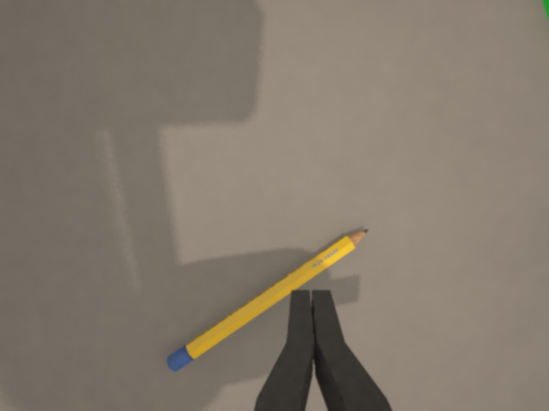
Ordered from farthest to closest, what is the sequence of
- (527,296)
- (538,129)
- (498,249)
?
(527,296)
(498,249)
(538,129)

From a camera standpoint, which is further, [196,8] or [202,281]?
[202,281]

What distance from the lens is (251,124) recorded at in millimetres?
135

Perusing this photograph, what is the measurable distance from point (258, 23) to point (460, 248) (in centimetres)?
15.0

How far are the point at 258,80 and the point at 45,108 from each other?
0.228 ft

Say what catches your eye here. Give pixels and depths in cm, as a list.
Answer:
- pencil (263,301): 15.8 cm

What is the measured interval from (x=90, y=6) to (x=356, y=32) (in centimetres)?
8.9

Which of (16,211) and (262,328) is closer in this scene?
(16,211)

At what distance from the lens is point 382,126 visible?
0.15 m

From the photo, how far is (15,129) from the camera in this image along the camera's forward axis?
4.47 inches

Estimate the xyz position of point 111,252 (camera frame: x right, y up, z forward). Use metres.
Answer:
(-0.061, -0.018, 0.137)

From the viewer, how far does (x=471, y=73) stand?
15.5 cm

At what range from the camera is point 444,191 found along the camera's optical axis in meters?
0.17

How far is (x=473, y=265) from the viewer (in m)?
0.20

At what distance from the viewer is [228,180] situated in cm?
14.0

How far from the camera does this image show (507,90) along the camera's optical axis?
16.4cm

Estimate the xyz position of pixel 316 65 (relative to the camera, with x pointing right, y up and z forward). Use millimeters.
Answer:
(15, 52, 134)

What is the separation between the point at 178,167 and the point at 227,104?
0.094 ft
